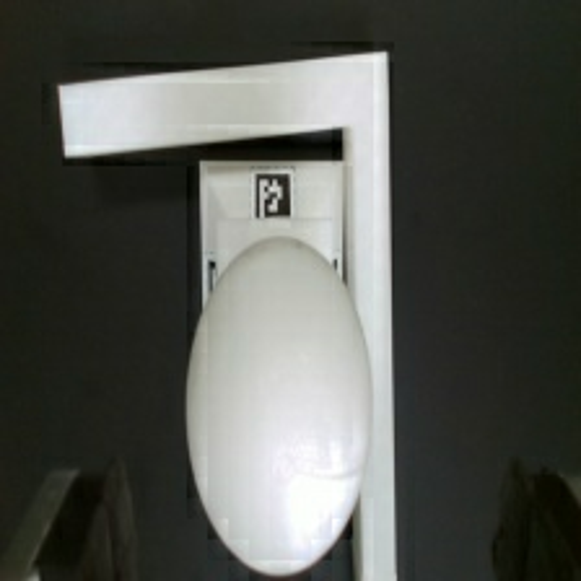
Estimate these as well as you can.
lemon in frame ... Nope.
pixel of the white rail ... [221, 110]
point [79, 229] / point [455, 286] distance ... 23.2 centimeters.
